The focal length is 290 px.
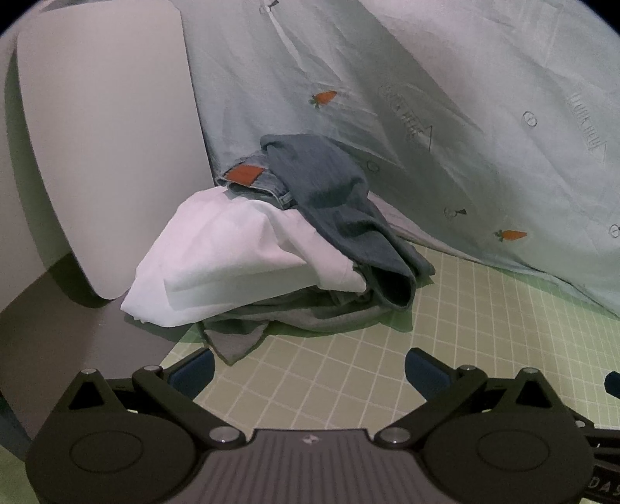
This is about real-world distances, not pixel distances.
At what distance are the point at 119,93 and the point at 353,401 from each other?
0.631 m

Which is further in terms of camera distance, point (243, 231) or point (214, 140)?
point (214, 140)

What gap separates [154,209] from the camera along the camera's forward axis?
0.510 meters

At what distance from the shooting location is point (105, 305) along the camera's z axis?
439mm

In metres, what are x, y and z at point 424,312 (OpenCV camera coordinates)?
(0.198, 0.065, 0.451)

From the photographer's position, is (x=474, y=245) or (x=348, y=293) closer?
(x=348, y=293)

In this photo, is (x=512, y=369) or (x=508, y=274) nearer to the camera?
(x=512, y=369)

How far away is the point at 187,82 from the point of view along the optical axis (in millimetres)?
503

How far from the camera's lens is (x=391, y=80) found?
1.395 feet

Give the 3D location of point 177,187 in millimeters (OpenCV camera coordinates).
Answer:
(-280, -188, 559)

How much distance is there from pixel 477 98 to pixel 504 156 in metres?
0.117

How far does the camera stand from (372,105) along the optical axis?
481mm

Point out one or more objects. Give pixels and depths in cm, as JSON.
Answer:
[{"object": "white rounded panel", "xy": [101, 147], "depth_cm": 36.8}, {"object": "green grid mat", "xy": [349, 368], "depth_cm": 37.1}, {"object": "grey garment", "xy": [279, 314], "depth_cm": 40.3}, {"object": "white garment", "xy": [233, 256], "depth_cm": 37.1}, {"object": "dark blue garment", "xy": [341, 209], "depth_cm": 44.0}]

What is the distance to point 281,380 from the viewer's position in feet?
1.173

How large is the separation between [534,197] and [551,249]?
0.155 m

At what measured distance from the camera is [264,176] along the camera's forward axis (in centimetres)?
41.4

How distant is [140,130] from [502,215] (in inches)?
29.29

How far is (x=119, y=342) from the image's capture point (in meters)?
0.383
